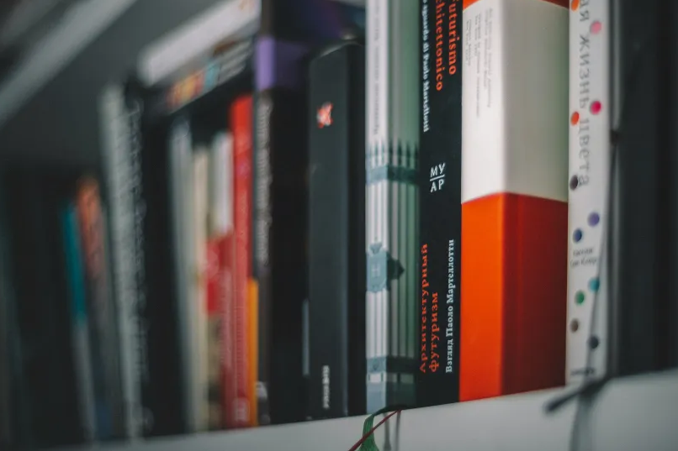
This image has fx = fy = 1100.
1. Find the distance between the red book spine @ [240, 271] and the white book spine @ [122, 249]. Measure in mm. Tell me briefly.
~148mm
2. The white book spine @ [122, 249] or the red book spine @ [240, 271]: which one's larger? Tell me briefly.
The white book spine is the bigger object.
